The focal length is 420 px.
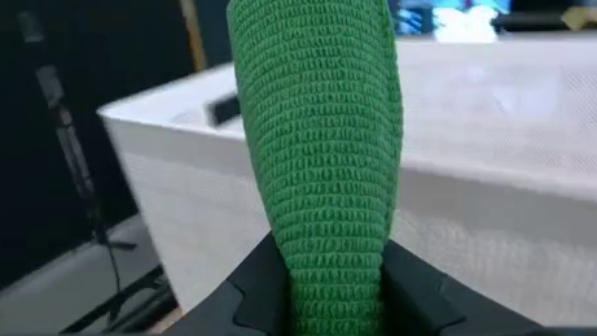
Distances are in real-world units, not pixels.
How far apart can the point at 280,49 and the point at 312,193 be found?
0.032 m

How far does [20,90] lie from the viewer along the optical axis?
1755mm

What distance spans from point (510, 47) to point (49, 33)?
196.2 cm

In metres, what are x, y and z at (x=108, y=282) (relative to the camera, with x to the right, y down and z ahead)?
(-0.863, 0.517, 1.856)

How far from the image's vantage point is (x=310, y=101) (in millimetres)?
88

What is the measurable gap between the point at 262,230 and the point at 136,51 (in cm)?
200.2

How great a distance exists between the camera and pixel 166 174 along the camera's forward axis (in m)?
0.279

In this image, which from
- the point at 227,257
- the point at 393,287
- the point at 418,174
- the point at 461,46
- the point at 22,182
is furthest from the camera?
the point at 22,182

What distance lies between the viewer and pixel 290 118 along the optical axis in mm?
88

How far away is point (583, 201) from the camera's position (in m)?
0.145

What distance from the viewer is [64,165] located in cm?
197.7

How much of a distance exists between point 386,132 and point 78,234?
2331mm

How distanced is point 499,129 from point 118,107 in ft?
1.125

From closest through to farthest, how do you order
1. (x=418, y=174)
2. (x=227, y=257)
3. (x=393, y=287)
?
(x=393, y=287) < (x=418, y=174) < (x=227, y=257)

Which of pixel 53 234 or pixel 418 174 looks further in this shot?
pixel 53 234

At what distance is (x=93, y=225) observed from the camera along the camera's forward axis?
2.124 m

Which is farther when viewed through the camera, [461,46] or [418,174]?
[461,46]

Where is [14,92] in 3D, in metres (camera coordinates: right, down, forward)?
(-1.224, -0.324, 1.738)

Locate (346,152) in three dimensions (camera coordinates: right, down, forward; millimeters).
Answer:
(10, -3, 87)

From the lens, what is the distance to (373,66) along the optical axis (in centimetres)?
9.4

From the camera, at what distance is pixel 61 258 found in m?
2.046

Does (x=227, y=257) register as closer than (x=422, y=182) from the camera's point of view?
No

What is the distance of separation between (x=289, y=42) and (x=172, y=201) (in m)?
0.225
